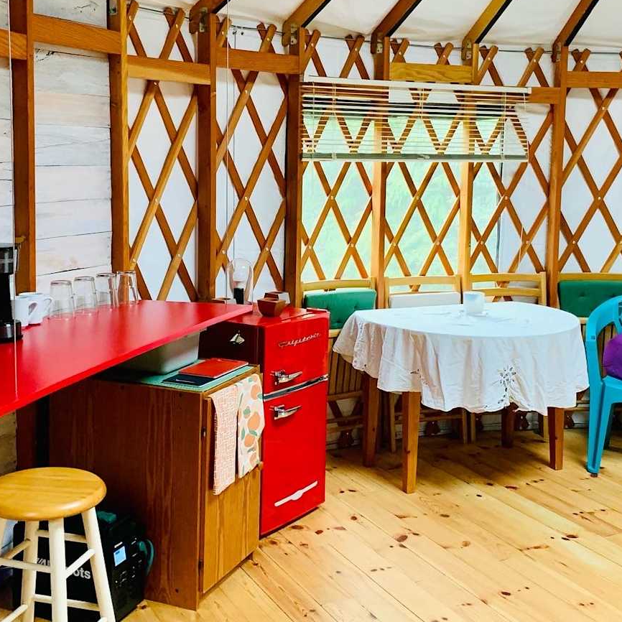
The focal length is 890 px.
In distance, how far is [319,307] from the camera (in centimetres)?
435

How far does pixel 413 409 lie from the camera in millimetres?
3890

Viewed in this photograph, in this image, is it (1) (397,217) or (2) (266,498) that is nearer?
(2) (266,498)

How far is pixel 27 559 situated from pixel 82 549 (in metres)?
0.32

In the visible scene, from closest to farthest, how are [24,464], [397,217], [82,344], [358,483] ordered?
[82,344] → [24,464] → [358,483] → [397,217]

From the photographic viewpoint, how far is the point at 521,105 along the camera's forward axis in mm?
4587

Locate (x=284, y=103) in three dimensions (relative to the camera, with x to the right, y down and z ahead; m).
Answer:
(-0.13, -0.99, 4.17)

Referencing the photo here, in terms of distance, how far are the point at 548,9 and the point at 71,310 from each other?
2794mm

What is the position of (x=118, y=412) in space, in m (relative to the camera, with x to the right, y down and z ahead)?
(-0.64, 0.33, 2.97)

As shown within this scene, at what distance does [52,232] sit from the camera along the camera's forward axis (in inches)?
127

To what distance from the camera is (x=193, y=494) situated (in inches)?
114

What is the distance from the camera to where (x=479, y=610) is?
295cm

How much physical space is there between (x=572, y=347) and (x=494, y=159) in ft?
3.81

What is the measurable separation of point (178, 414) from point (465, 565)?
47.4 inches

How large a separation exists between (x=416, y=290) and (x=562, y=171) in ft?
3.28

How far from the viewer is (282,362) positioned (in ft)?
11.4

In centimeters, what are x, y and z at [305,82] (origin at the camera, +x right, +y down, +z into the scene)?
(-3, -106, 407)

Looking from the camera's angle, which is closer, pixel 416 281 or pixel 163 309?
pixel 163 309

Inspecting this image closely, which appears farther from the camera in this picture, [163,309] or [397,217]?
[397,217]

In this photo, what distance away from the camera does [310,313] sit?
12.1ft

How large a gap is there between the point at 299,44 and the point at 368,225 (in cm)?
124

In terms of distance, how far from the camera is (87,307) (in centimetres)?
318

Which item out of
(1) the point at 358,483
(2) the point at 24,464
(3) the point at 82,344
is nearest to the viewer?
(3) the point at 82,344
